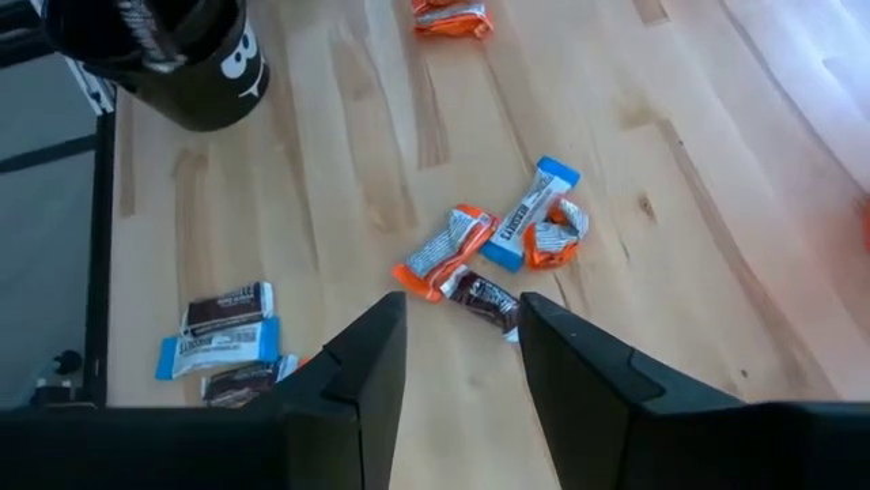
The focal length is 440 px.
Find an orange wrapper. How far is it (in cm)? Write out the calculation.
Position in the image: (427, 270)
Edges: (412, 290), (477, 208)
Apparent span = sqrt((477 - 412)^2 + (290 - 208)^2) = 105 px
Physical span ≈ 8.1 cm
Distance from the camera = focal length * physical span / apparent span = 440 * 8.1 / 105 = 33.9 cm
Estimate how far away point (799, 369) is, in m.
0.28
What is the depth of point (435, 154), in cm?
37.7
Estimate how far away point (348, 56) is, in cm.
42.9
